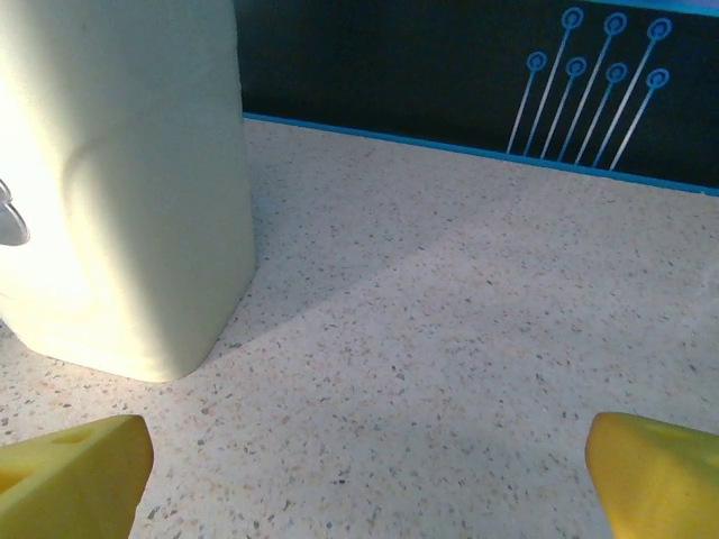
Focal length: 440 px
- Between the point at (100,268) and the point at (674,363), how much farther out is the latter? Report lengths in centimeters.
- 10.0 cm
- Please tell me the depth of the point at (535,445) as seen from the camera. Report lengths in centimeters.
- 23.3 cm
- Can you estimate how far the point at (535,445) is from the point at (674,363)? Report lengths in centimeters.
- 12.1 cm
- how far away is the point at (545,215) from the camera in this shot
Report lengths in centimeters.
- 38.4 cm
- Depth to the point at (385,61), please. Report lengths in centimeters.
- 44.5 cm
